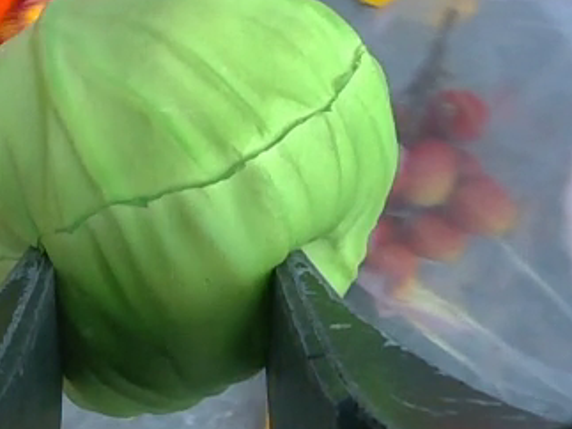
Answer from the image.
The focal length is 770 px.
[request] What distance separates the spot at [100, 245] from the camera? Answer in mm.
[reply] About 120 mm from the camera.
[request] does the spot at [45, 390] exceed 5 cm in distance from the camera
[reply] Yes.
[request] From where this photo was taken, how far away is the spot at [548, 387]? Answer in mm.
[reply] It's about 325 mm away.
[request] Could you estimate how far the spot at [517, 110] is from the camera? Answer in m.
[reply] That's 0.315 m.
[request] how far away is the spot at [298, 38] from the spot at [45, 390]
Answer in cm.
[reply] They're about 7.1 cm apart.
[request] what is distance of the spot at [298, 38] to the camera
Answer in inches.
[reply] Close to 5.2 in.
